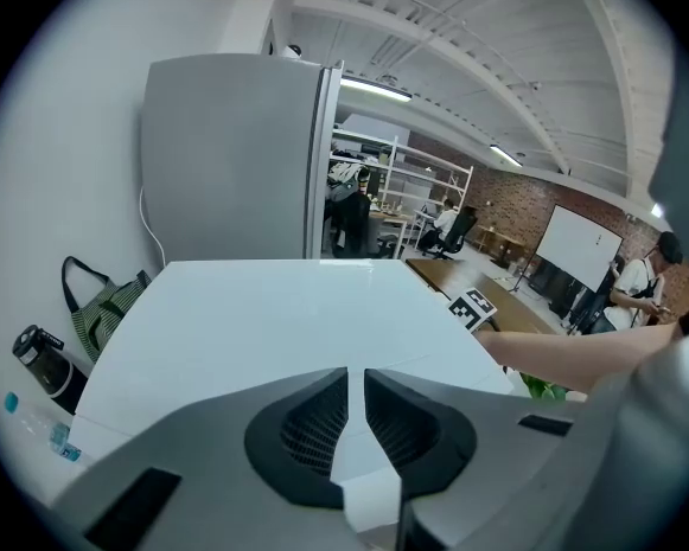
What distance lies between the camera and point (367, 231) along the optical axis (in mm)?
1502

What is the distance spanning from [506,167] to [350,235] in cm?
460.7

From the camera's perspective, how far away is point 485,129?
7.595 feet

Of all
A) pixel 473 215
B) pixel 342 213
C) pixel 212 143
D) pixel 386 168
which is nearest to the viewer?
pixel 212 143

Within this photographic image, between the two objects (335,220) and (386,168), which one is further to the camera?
(386,168)

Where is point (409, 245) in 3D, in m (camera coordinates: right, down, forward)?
(1.248, -0.573, 3.270)

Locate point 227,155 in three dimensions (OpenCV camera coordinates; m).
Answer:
(-0.319, -0.318, 0.384)

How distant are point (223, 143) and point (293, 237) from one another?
1.115 ft

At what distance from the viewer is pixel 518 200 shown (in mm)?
2806

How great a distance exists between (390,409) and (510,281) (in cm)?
407.6

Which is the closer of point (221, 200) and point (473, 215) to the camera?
point (221, 200)

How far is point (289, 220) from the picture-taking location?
1.758ft

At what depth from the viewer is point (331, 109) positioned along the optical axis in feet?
1.320

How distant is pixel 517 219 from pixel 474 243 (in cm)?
117.9

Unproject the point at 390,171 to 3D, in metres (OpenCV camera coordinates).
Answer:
(0.767, -1.788, 2.732)

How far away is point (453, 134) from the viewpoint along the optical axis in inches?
106.24

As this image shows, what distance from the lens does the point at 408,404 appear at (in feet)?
0.201

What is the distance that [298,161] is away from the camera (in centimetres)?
46.4

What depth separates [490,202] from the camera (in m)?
3.391

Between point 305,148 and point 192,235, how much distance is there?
41.1 cm

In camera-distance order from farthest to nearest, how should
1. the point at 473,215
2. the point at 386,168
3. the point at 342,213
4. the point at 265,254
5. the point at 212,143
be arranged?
the point at 386,168 > the point at 473,215 > the point at 342,213 > the point at 265,254 > the point at 212,143

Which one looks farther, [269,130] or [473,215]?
[473,215]

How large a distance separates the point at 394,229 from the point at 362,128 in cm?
227.5
